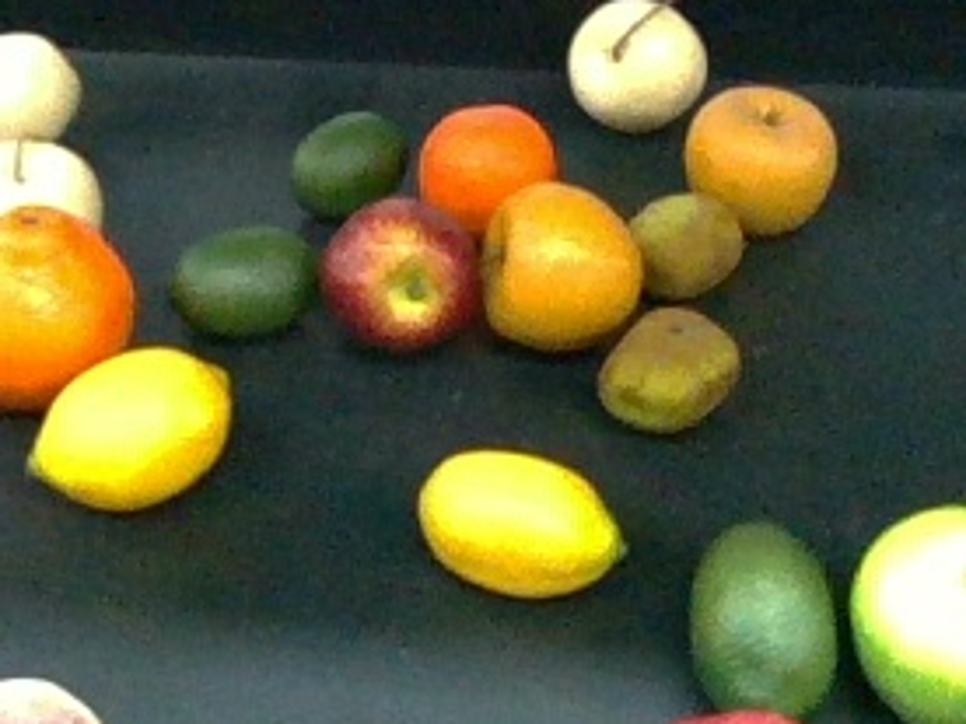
[request] Considering only width, is the lemon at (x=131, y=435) too wide to pass between fingers opened to 40 millimeters? Format: JSON
[reply] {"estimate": true}
[request] what sideways direction should the lemon move in to be centred in the image horizontally? Format: JSON
[reply] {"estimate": "right"}
